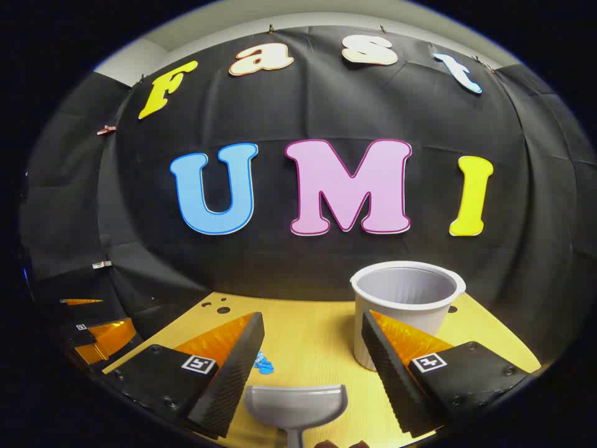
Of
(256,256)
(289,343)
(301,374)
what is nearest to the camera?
(301,374)

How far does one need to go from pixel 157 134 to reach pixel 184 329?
842 mm

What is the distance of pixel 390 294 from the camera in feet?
1.477

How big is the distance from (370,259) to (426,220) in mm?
239

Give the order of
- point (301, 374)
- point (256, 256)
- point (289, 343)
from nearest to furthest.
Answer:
point (301, 374)
point (289, 343)
point (256, 256)

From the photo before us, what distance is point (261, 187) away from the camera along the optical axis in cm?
60.3

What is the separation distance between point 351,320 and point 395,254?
0.934 feet

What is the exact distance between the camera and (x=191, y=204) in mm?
633

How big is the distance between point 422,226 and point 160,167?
97.7cm

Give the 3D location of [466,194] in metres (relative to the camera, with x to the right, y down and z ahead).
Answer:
(0.566, -0.120, 0.492)

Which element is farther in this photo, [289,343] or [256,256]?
[256,256]

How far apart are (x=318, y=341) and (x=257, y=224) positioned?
0.447 m

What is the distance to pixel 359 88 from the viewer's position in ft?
1.592

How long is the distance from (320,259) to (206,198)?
1.476 feet

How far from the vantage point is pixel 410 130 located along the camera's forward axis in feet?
1.615

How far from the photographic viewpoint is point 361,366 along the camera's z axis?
1.128 feet

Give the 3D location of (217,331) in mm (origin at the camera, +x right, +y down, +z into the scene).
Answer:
(-55, 80, 106)

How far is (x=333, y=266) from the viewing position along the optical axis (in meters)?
0.630

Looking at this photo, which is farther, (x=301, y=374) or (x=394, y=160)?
(x=394, y=160)

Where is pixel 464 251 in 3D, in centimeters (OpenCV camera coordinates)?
(60.3, 10.8, 53.0)

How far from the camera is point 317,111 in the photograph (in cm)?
52.4

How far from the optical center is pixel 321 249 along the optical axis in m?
0.621
